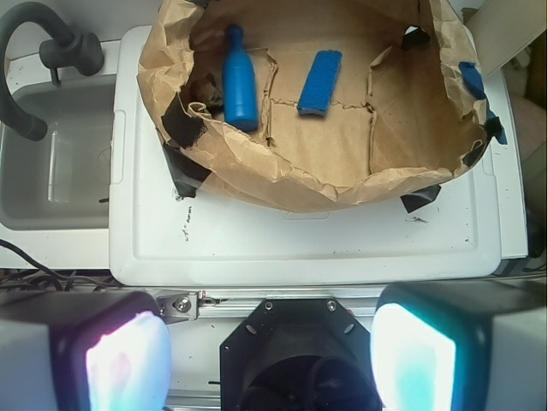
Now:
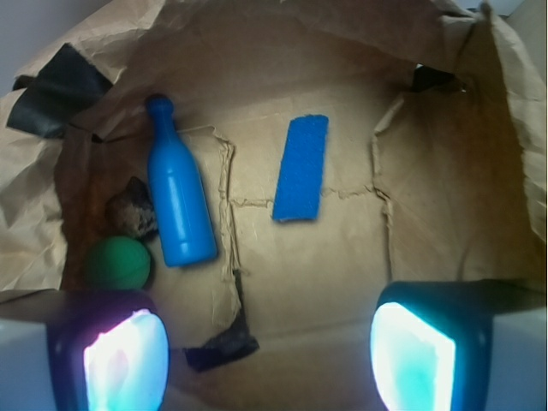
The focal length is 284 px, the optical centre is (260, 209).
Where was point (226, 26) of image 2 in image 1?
out of view
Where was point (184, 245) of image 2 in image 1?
[240, 109]
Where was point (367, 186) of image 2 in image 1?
[362, 103]
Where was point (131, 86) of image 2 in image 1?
[223, 12]
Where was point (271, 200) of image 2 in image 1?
[296, 102]
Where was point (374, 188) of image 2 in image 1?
[366, 104]
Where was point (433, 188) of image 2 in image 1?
[407, 112]
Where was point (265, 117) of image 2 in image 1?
[301, 52]
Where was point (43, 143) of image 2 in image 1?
[195, 8]
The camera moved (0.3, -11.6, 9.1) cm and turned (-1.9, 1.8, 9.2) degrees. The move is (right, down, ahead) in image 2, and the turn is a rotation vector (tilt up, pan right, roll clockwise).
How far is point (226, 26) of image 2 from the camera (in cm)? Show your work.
In image 1: out of view, so can't triangulate
Depth by eye ≈ 15.1 cm
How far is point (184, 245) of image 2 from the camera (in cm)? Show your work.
In image 1: (240, 109)
Lens distortion: small
Corrected for the turn = (240, 109) rotated by (1.9, -1.8, -9.2) degrees = (214, 103)
Shift in y = 103 − 245 = -142 px
Pixels from centre = 103 − 209 = -106 px
Depth = (focal length × move down − pixels from centre × move ahead) / shift = (284 × (-11.6) − (-106) × 9.1) / (-142) = (-3294.4 − (-964.6)) / (-142) = -2329.8 / (-142) = 16.4 cm
